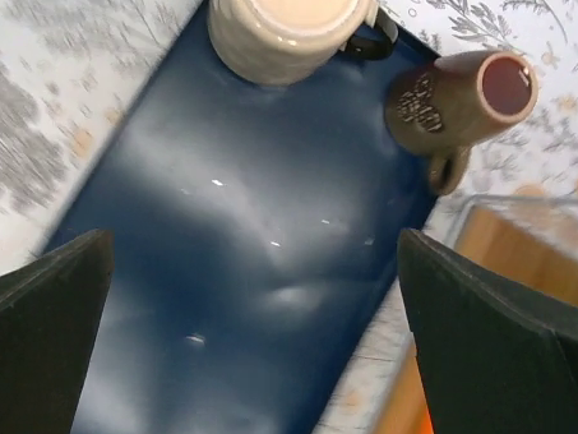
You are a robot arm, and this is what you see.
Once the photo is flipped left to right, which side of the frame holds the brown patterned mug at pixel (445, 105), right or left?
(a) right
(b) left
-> b
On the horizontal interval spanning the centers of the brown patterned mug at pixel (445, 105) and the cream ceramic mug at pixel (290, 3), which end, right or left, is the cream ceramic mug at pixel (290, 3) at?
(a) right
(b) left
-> b
